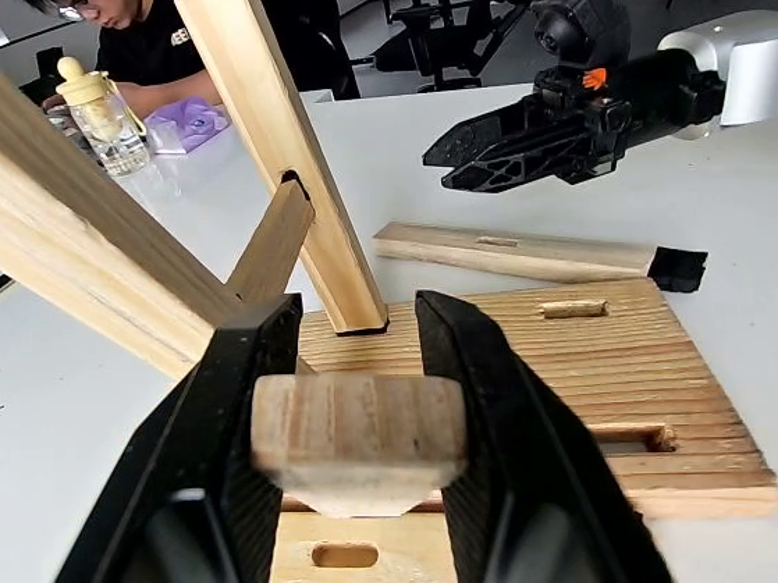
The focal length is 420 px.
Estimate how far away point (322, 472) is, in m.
0.061
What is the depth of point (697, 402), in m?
0.198
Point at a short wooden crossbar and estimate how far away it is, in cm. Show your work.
Position in the image: (359, 434)
Edge pixels: (251, 444), (466, 444)
Span in pixels = 466 - 251 = 215 px
True span ≈ 3.1 cm
Distance from the camera = focal length × true span / span in pixels = 420 × 3.1 / 215 = 6.1 cm
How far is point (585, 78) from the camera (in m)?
0.229
